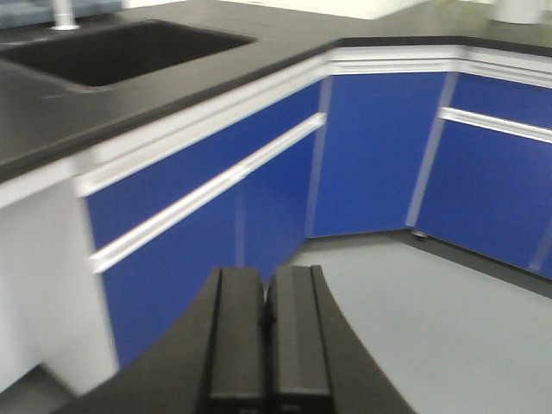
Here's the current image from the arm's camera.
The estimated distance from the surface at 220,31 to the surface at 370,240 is 93 cm.
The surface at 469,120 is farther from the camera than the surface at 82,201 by 68 cm.
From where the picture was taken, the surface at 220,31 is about 112 cm away.
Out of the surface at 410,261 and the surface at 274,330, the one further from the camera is the surface at 410,261.
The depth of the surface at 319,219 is 144 cm.
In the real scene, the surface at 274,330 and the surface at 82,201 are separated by 57 cm, point to point.
